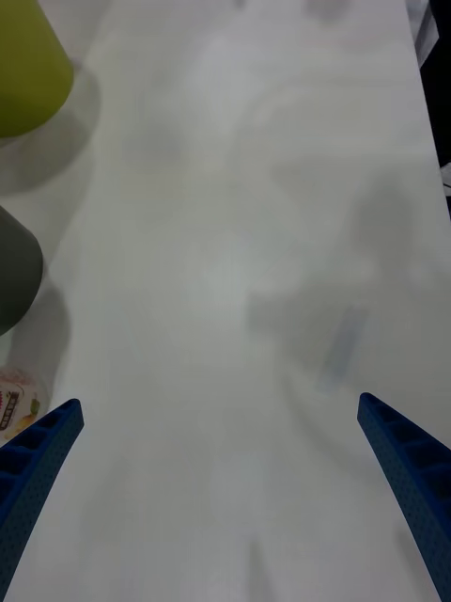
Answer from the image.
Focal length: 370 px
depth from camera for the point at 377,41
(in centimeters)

41.3 centimeters

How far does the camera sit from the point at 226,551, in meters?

0.299 meters

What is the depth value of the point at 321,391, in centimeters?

31.8 centimeters

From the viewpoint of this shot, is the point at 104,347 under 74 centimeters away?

yes

